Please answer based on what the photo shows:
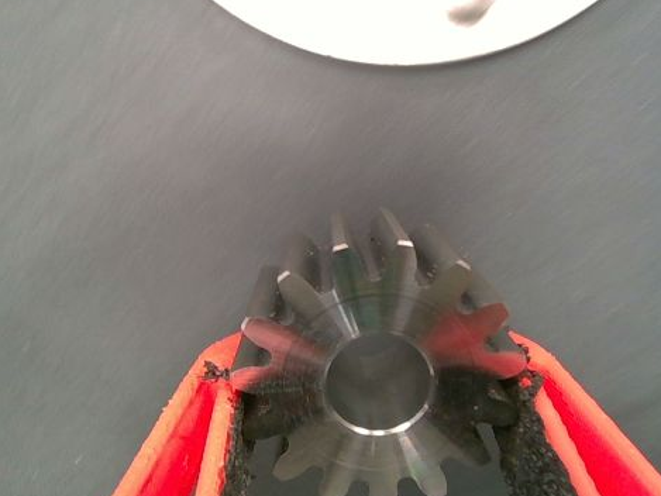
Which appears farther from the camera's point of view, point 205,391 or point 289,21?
point 289,21

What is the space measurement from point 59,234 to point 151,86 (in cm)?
4.3

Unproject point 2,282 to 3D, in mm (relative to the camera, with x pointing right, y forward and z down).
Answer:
(-82, 134, 9)

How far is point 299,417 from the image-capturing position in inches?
3.13

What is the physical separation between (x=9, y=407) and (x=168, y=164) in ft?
0.251

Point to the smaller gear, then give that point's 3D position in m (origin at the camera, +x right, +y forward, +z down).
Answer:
(379, 361), at (0.007, 0.078, 0.016)

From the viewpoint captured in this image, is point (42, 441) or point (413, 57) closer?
point (413, 57)

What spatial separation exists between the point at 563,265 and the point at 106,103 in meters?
0.118

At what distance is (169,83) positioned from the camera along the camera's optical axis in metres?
0.125

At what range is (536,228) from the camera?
133 millimetres

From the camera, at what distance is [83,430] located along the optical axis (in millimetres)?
142

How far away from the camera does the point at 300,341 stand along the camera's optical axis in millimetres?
77

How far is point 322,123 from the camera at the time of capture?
0.125 metres

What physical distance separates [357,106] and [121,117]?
5.6 centimetres

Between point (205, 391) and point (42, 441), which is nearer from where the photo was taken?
point (205, 391)

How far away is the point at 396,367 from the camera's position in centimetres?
7.8

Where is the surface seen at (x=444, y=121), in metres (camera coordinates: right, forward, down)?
(0.027, 0.126, -0.030)

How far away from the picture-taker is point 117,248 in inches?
5.17
